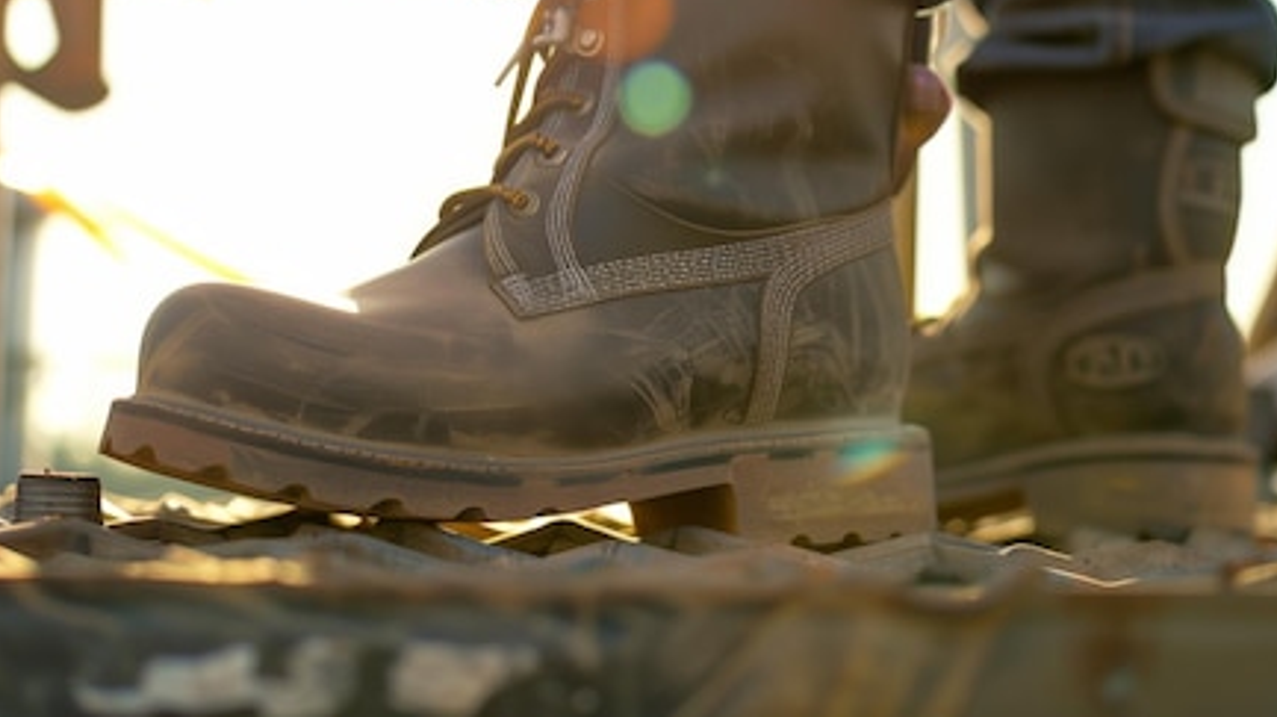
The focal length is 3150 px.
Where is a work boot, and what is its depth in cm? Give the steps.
Pixel: (609, 275)
Opposite edges: (178, 476), (903, 87)
Apparent size = √((903 − 178)² + (476 − 87)²) = 823 px
True size ≈ 28.8 cm
Distance from the camera = focal length × true size ÷ apparent size = 3150 × 28.8 ÷ 823 = 110.2 cm
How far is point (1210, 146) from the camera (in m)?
1.410
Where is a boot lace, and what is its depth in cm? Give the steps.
Pixel: (520, 125)
Opposite edges: (417, 255), (573, 10)
Apparent size = √((573 − 417)² + (255 − 10)²) = 290 px
True size ≈ 10.5 cm
Distance from the camera = focal length × true size ÷ apparent size = 3150 × 10.5 ÷ 290 = 114.1 cm
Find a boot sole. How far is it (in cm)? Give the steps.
Pixel: (526, 488)
Opposite edges: (101, 447), (933, 500)
Apparent size = √((933 − 101)² + (500 − 447)²) = 834 px
True size ≈ 28.4 cm
Distance from the camera = focal length × true size ÷ apparent size = 3150 × 28.4 ÷ 834 = 107.3 cm
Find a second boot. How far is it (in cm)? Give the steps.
Pixel: (1101, 308)
Opposite edges: (1066, 532), (1136, 66)
Apparent size = √((1136 − 1066)² + (532 − 66)²) = 471 px
True size ≈ 21.0 cm
Distance from the camera = focal length × true size ÷ apparent size = 3150 × 21.0 ÷ 471 = 140.4 cm
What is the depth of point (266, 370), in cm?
103.1
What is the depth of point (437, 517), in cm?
104.3
